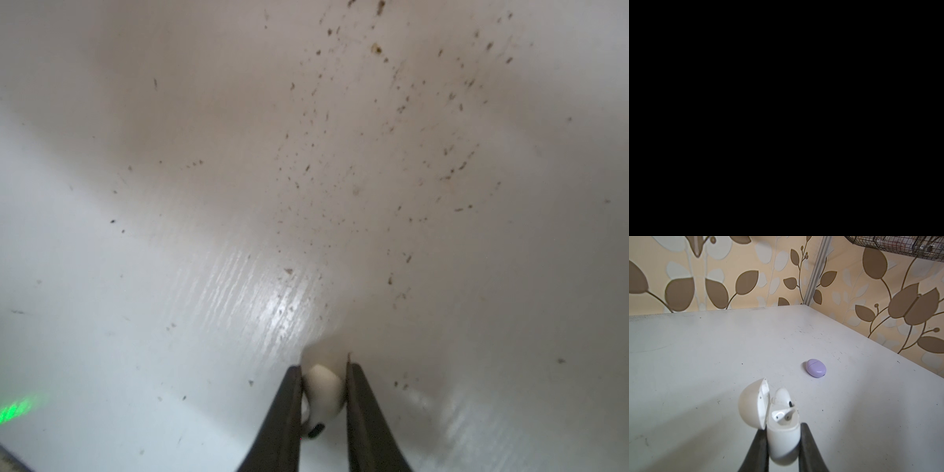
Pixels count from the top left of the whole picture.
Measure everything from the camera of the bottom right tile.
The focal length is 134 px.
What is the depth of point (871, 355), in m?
0.486
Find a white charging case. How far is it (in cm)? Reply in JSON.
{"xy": [783, 444], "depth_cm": 7.3}
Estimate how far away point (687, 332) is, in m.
0.317
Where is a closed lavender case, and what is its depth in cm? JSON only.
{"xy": [816, 368], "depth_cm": 30.5}
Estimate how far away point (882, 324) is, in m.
0.637
